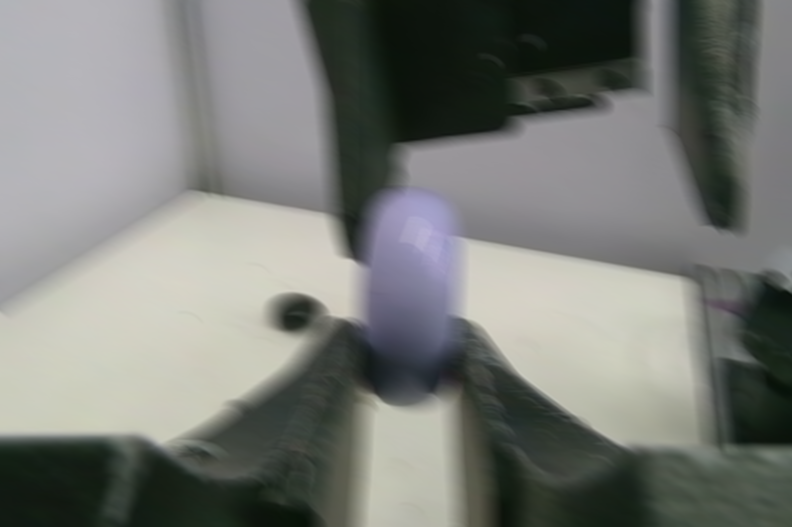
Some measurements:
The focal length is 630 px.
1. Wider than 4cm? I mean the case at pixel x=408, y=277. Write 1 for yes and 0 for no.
0
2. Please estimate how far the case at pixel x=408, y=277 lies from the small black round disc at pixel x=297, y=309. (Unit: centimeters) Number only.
53.9
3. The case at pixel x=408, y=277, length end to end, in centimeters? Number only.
4.6
